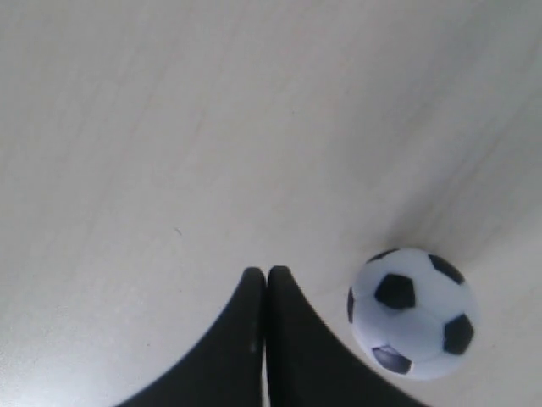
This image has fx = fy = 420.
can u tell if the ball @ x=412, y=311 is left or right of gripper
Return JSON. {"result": "right"}
